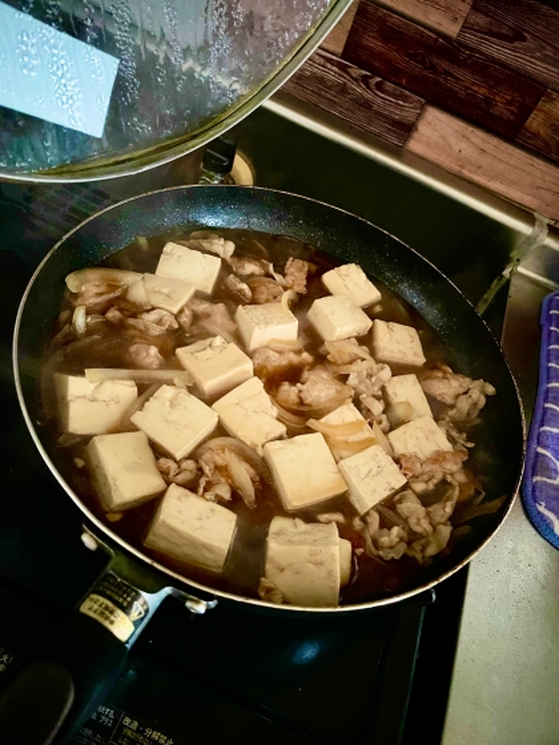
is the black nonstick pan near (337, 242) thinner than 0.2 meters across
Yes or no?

No.

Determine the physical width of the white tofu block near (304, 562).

0.033 meters.

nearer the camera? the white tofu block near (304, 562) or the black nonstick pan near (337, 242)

The white tofu block.

